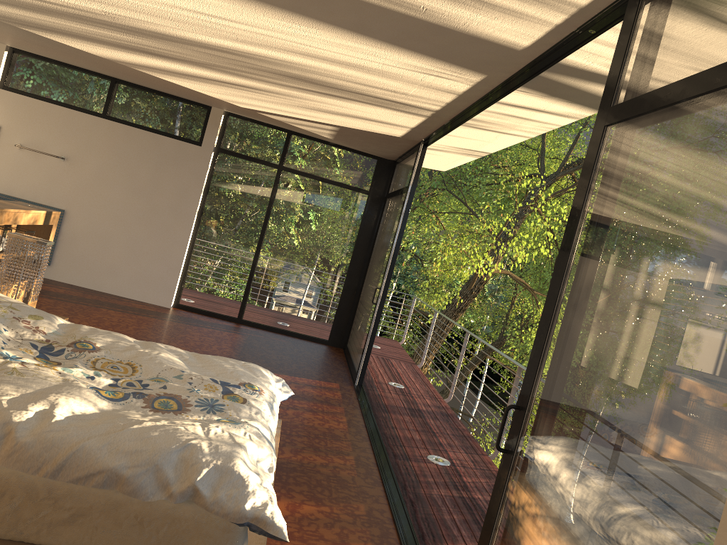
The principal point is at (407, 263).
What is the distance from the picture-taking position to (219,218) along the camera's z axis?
7.70 meters

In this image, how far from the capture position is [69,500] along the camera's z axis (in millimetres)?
1874

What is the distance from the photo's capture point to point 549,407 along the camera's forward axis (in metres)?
1.94

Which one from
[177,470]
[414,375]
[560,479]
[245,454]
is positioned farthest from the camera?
[414,375]

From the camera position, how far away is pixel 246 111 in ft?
19.5

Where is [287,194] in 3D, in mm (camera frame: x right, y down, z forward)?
(-1487, -860, 7813)

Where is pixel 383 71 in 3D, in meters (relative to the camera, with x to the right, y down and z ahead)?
(-0.14, -1.11, 3.64)

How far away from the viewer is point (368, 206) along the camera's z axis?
26.2ft

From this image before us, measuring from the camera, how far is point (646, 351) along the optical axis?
152 centimetres

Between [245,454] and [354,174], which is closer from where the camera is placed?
[245,454]

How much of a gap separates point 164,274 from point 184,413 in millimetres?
5537

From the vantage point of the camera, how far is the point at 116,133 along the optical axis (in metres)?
7.36

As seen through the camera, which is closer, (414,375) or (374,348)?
(414,375)

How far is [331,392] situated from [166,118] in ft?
13.4

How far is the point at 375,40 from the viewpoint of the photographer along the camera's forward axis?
10.1ft

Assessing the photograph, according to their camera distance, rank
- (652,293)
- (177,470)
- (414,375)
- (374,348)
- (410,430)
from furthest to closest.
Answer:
(374,348) → (414,375) → (410,430) → (177,470) → (652,293)

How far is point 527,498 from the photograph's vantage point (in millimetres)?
1926

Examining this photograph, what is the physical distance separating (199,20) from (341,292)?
17.0ft

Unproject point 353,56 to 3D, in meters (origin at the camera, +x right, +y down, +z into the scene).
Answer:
(-0.29, -1.12, 3.39)

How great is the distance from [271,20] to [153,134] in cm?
507

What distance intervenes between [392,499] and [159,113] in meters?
5.78

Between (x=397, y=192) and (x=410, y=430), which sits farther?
(x=397, y=192)

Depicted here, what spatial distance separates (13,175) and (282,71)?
16.4 ft
